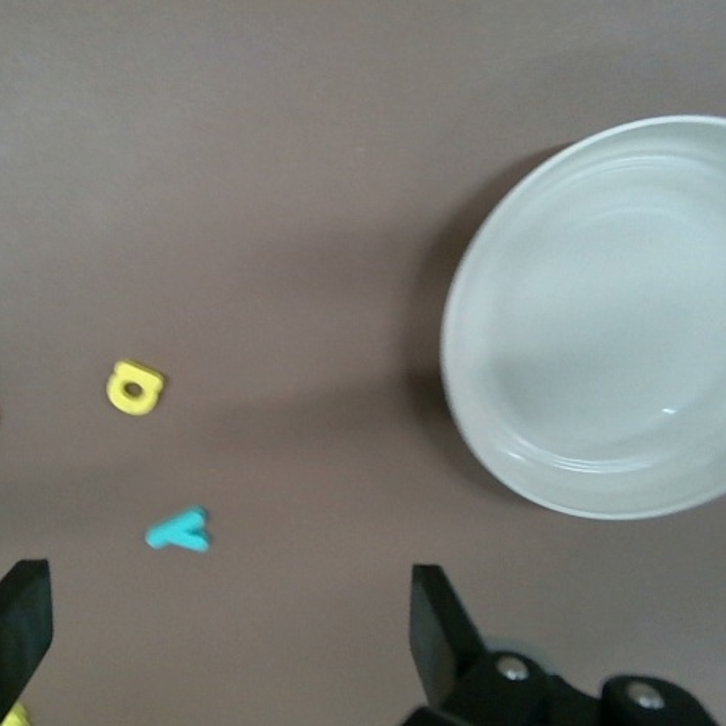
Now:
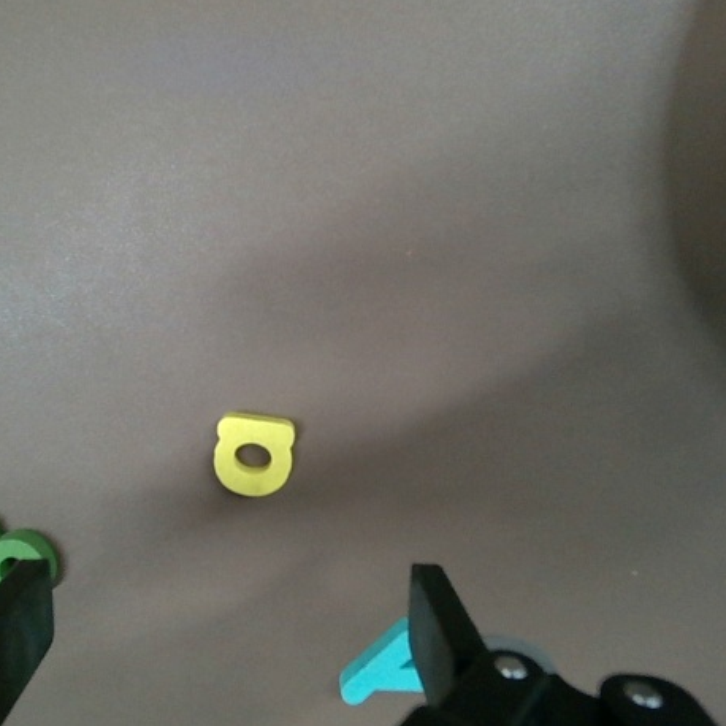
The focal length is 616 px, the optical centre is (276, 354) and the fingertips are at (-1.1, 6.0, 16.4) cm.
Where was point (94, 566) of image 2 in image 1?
[17, 428]
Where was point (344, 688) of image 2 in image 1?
[149, 536]
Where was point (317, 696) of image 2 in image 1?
[132, 538]
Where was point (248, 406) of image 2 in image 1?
[138, 358]
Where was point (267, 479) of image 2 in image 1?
[138, 406]
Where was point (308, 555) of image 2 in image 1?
[150, 456]
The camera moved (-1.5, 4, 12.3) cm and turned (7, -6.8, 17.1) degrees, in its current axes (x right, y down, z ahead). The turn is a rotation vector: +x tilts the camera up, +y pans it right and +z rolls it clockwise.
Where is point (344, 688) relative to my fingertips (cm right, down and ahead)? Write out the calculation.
Match in image 1: (149, 536)
Lens distortion: small
Corrected for the turn = (149, 536) rotated by (-7, 6.8, -17.1) degrees = (291, 638)
Disparity in x = 291 - 344 = -53 px
Pixels from centre = 291 - 276 = 15 px
Depth = (focal length * move right - pixels from centre * move ahead) / disparity = (616 * (-1.5) - 15 * 12.3) / (-53) = (-924 - 184.5) / (-53) = -1108.5 / (-53) = 20.9 cm
Right of the camera ~ 2.3 cm
Down from the camera ~ 11.5 cm
From the fingertips = (right, down, depth) - fingertips = (2.3, 11.5, 20.9) - (-1.1, 6.0, 16.4) = (3.4, 5.5, 4.5) cm
Between the fingers? no
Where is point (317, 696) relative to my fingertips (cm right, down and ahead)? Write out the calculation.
Match in image 1: (132, 538)
Lens distortion: small
Corrected for the turn = (132, 538) rotated by (-7, 6.8, -17.1) degrees = (275, 644)
Disparity in y = 644 - 696 = -52 px
Pixels from centre = 644 - 354 = 290 px
Depth = (focal length * move down - pixels from centre * move ahead) / disparity = (616 * 4 - 290 * 12.3) / (-52) = (2464 - 3567) / (-52) = -1103 / (-52) = 21.2 cm
Right of the camera ~ 1.4 cm
Down from the camera ~ 11.9 cm
From the fingertips = (right, down, depth) - fingertips = (1.4, 11.9, 21.2) - (-1.1, 6.0, 16.4) = (2.5, 5.9, 4.8) cm
Between the fingers? no
